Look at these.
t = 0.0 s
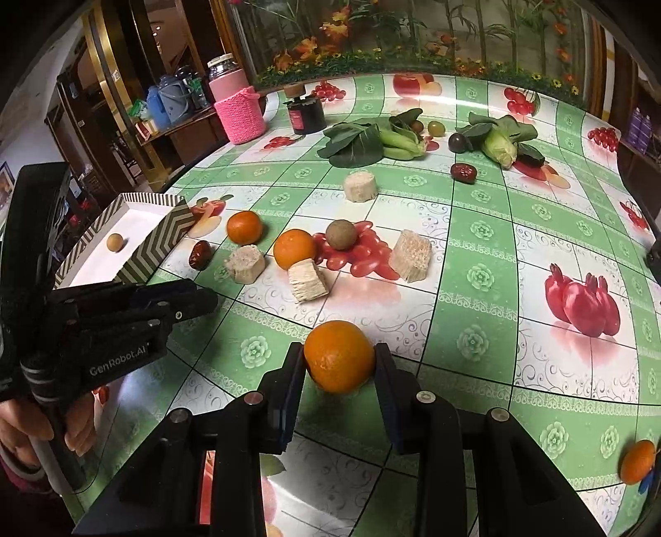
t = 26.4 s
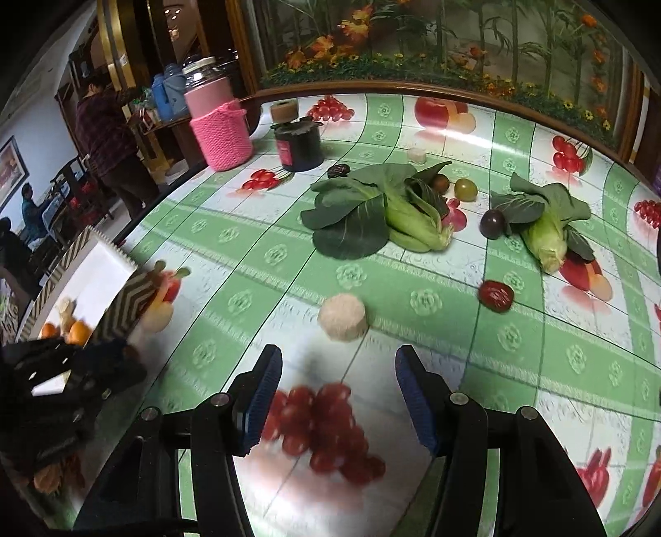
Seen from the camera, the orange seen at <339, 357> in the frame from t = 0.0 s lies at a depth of 10 cm.
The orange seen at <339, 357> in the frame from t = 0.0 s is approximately 3 cm in width.
